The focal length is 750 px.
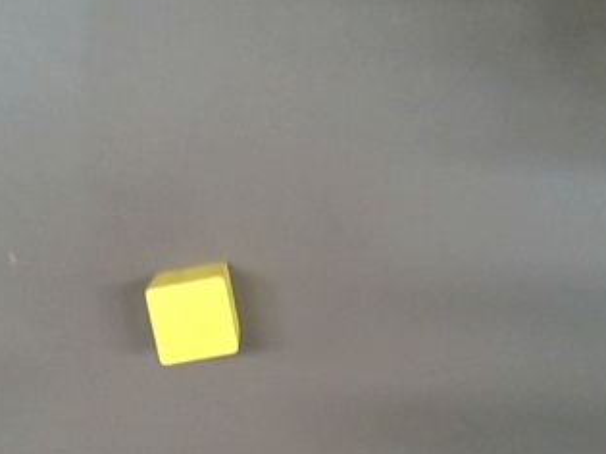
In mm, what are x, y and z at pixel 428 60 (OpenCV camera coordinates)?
(74, -100, 482)

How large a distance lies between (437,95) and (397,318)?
14.5 cm

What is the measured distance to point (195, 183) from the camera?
0.48 meters

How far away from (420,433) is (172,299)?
0.20 m

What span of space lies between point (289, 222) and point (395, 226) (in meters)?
0.07

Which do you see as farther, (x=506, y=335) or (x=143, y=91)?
(x=506, y=335)

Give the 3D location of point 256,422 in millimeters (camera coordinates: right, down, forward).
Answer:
(-32, 137, 511)

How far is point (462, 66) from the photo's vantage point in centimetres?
48.4

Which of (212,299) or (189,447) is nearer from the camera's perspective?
(212,299)

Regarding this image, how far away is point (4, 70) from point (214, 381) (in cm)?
24.6

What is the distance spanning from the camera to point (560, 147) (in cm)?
49.5

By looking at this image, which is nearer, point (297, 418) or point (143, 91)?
point (143, 91)

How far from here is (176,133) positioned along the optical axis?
1.567ft

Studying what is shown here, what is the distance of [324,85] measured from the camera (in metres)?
0.48

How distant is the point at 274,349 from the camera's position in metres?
0.50

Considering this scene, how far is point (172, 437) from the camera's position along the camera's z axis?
1.671 feet

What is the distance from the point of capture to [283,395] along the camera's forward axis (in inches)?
20.06

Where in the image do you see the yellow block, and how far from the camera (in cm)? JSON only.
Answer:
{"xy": [195, 314], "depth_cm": 44.6}
